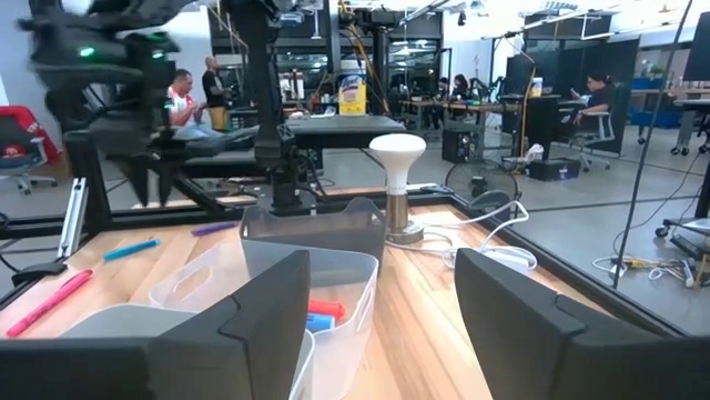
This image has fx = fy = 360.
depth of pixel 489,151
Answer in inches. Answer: That's 199.6 in.
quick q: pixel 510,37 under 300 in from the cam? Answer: yes
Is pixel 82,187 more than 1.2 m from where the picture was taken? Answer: no
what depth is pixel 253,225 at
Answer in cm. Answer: Roughly 50.3 cm from the viewpoint.
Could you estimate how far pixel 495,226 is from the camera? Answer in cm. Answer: It's 65.0 cm away.
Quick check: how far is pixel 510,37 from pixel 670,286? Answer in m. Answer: They're about 3.849 m apart.
